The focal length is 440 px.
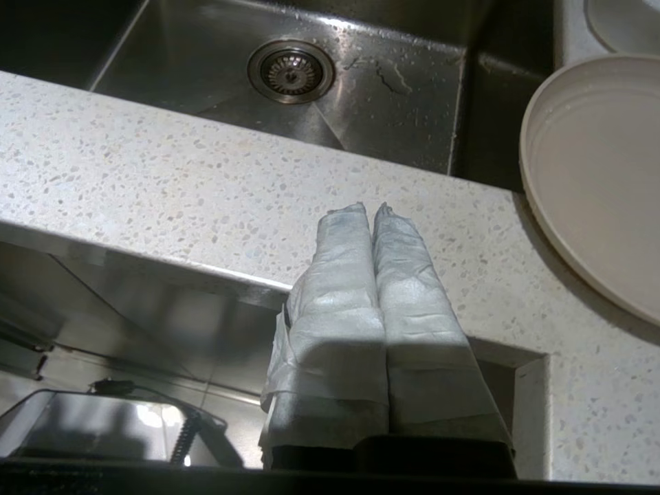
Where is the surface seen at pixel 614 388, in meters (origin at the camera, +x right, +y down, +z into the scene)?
(0.148, 0.073, 0.229)

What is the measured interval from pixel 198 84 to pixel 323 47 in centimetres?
18.3

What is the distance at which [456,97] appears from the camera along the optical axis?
1.985ft

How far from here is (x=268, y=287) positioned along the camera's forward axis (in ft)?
0.803

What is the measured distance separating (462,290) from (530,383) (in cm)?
6.2

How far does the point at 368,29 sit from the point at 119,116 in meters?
0.469

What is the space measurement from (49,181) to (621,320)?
33.6 centimetres

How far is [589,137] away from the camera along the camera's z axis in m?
0.289

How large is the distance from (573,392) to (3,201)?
0.327 meters

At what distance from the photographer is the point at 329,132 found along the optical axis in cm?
57.1

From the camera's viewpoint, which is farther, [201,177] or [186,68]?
[186,68]

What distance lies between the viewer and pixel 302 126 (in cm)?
57.1

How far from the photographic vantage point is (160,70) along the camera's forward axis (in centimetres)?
58.9

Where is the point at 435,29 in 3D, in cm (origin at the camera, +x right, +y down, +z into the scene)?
(14.8, -30.7, 62.2)

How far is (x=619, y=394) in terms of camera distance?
0.746 ft

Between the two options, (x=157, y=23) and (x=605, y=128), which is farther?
(x=157, y=23)

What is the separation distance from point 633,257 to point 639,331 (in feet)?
0.140

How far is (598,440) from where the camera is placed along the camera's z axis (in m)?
0.217

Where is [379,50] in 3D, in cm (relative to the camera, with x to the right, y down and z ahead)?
(6.9, -28.1, 63.0)

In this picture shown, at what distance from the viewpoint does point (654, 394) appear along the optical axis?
0.750 ft
